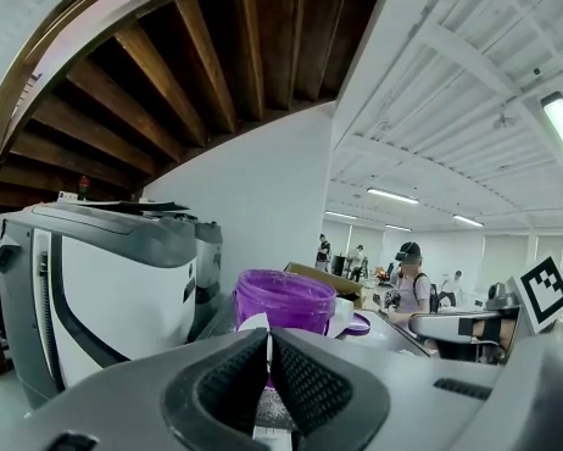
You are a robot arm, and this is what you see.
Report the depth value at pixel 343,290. 118.3 cm
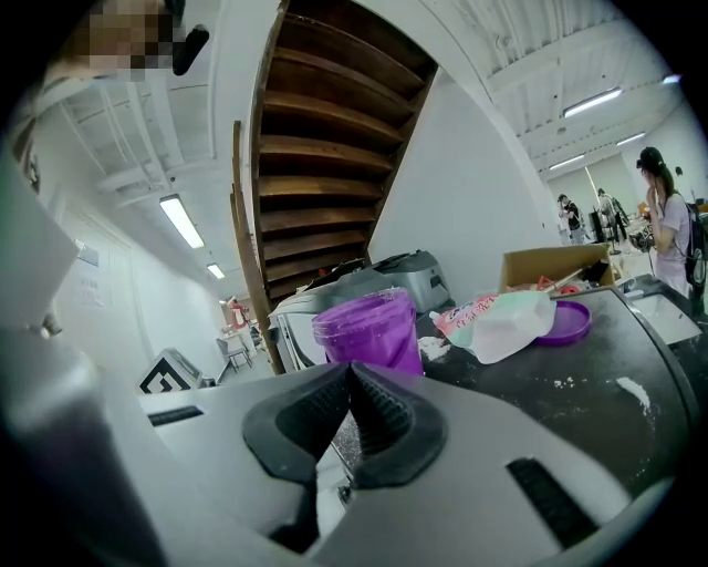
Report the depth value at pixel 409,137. 116.6 cm
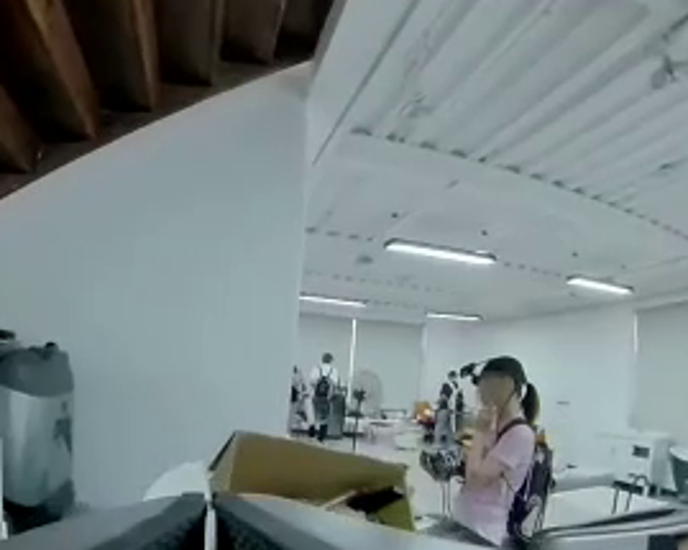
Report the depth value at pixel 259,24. 136.8 cm
